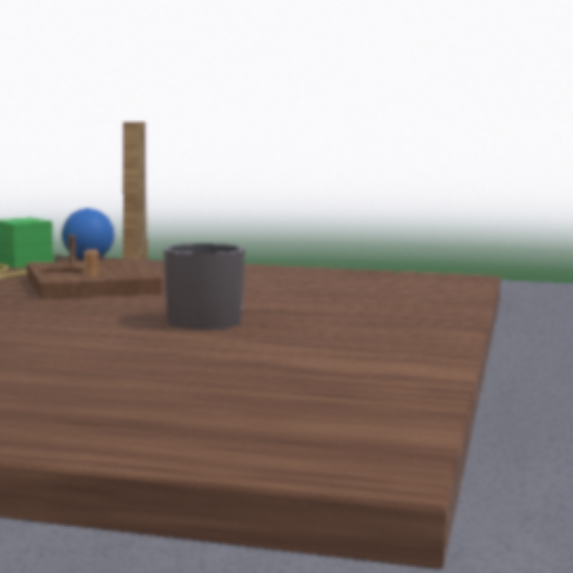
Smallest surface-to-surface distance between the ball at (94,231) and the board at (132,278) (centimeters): 6.9 centimetres
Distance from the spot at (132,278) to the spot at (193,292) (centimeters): 16.2 centimetres
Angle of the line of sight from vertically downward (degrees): 80 deg
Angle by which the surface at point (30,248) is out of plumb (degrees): 0 deg
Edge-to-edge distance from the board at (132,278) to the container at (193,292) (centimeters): 9.9 centimetres
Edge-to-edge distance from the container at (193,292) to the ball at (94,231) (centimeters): 28.6 centimetres
